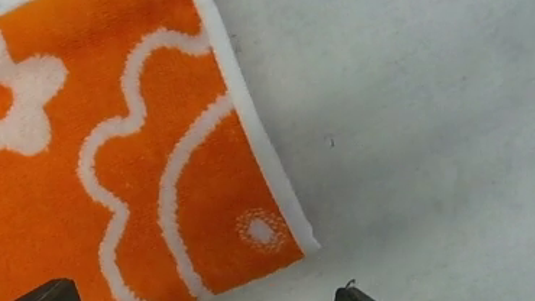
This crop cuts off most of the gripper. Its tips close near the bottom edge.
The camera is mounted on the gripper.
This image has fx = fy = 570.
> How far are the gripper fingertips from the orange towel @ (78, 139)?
3.9 inches.
